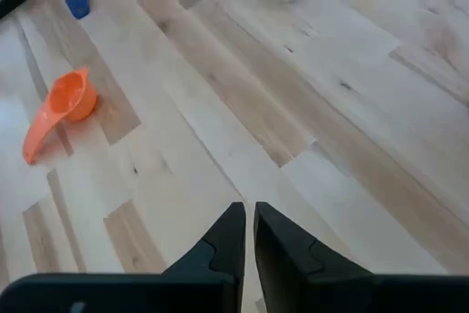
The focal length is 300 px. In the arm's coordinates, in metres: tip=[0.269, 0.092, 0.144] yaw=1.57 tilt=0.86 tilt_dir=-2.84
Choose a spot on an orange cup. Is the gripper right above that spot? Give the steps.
Orange cup: pixel (61, 108)
Spot straight below the gripper: (297, 264)
Gap right in the picture: about -0.257 m
Gap up in the picture: about 0.184 m
Picture right, in the arm's axes = (cos(yaw), sin(yaw)) = (cos(1.57), sin(1.57)) = (0.001, 1.000)
Picture up, in the arm's axes = (-sin(yaw), cos(yaw)) = (-1.000, 0.001)
Move = gap right * picture right + gap up * picture up = -0.257 * (0.001, 1.000) + 0.184 * (-1.000, 0.001) = (-0.184, -0.257) m
Target = tip + move = (0.269, 0.092) + (-0.184, -0.257) = (0.085, -0.165) m
Length of the move = sqrt((-0.184)^2 + (-0.257)^2) = 0.316 m
Lined up (within 0.02 m)? 0.316 >= 0.02, so no
